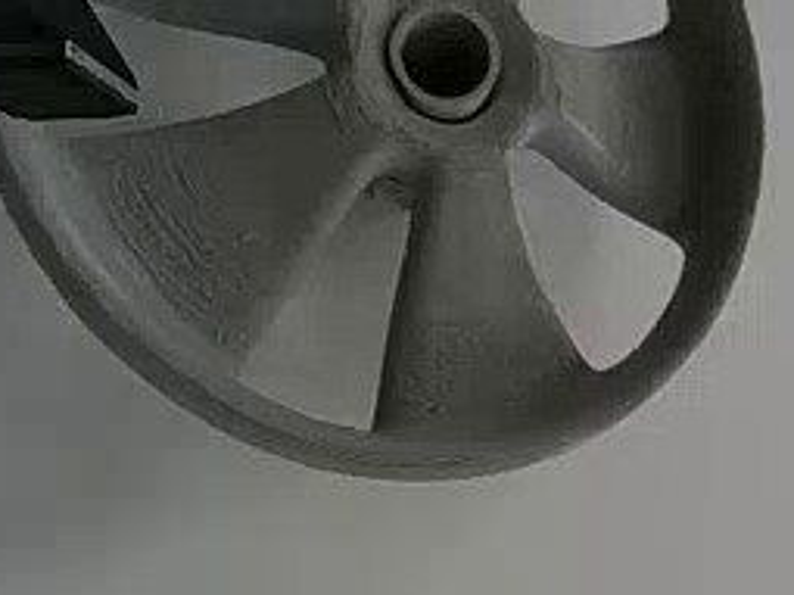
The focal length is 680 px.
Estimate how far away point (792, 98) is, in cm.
39.4
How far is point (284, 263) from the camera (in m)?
0.231
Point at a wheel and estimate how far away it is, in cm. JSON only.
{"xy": [175, 213], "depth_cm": 22.2}
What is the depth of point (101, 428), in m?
0.306
